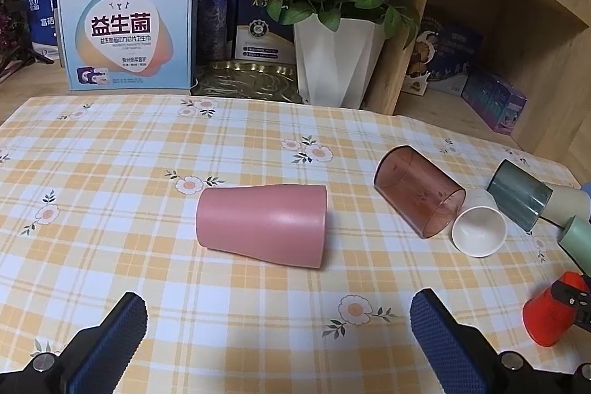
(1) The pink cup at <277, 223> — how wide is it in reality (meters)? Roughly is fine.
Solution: I'd say 0.06 meters.
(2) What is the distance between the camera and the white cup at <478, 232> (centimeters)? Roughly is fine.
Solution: Somewhere near 32 centimeters.
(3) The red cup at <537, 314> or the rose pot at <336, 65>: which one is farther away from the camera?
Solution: The rose pot is farther.
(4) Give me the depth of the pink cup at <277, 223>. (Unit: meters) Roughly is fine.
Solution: The camera is 0.25 meters from the pink cup at <277, 223>.
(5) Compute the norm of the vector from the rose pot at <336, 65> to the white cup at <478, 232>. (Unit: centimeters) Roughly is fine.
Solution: 33 centimeters
